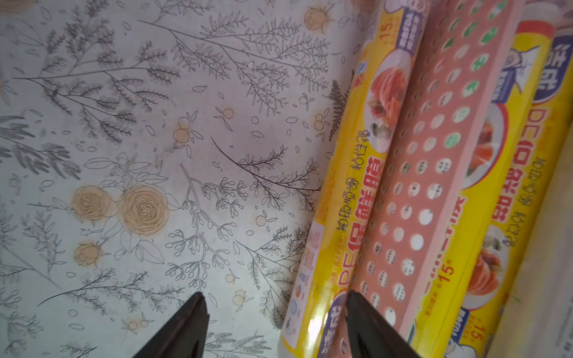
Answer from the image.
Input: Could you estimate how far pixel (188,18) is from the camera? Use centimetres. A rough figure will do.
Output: 16 centimetres
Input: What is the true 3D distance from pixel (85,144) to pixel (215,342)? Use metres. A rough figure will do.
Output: 0.19 metres
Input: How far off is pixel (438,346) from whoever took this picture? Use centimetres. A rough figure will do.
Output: 15 centimetres
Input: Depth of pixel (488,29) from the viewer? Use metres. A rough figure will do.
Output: 0.12 metres
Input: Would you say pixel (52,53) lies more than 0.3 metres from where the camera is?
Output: no
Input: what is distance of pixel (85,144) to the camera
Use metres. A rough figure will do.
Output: 0.16 metres
